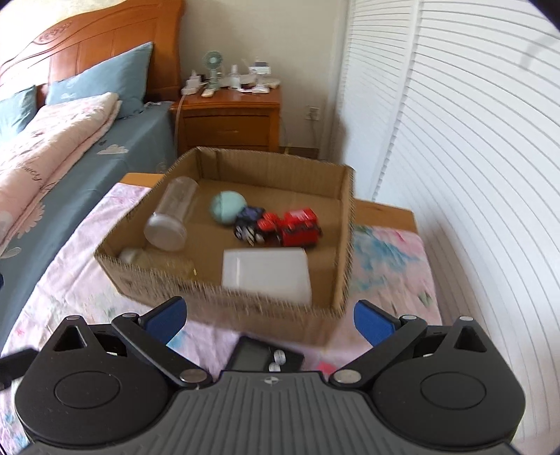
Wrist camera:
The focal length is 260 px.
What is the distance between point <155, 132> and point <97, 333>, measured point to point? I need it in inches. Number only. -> 40.4
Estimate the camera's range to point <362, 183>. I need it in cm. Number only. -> 96.8
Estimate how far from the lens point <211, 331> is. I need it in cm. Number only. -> 25.8
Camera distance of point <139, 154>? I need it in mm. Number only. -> 805
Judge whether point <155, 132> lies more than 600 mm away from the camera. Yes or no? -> Yes.
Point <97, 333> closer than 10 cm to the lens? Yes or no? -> Yes.
